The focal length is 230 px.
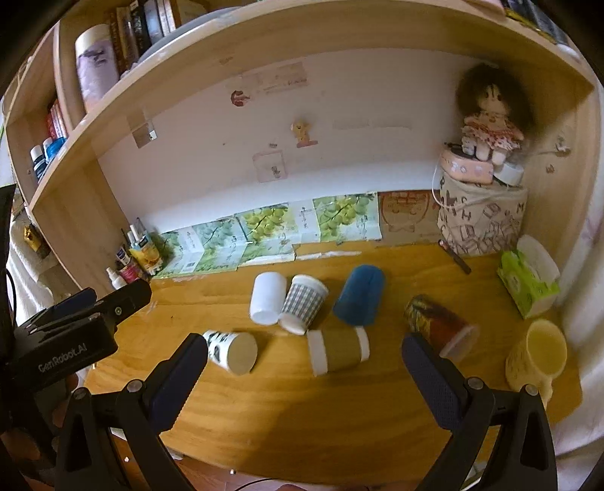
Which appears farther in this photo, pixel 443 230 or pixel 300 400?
pixel 443 230

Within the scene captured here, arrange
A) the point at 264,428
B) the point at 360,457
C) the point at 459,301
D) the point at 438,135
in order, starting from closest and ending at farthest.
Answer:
the point at 360,457 < the point at 264,428 < the point at 459,301 < the point at 438,135

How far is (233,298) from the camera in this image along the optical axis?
1.636 feet

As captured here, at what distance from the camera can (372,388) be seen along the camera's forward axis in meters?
0.297

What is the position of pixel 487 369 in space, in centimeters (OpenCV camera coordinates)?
(28.4, 16.1, 25.5)

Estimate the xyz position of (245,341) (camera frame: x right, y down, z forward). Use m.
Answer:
(-0.097, 0.120, 0.353)

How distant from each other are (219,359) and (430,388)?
1.083 ft

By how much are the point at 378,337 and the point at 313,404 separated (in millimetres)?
152

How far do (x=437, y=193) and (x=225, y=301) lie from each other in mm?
565

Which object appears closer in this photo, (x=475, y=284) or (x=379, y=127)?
(x=475, y=284)

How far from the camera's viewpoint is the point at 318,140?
17.49 inches

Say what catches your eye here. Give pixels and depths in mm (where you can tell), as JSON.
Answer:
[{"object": "brown-sleeved cup", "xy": [338, 351], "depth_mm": 300}, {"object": "white leaf-print cup", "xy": [231, 352], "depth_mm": 325}, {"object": "green tissue pack", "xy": [529, 276]}, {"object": "doll", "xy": [492, 129]}, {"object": "yellow mug", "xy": [536, 359]}, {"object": "blue cup", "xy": [359, 295], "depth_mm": 371}]

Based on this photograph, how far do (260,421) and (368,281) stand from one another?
28.8cm

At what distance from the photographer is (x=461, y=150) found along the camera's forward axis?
363mm

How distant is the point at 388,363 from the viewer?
320 millimetres

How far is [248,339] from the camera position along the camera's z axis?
36.1 centimetres

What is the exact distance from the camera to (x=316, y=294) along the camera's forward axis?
38.9 centimetres

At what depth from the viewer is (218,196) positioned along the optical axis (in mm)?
555
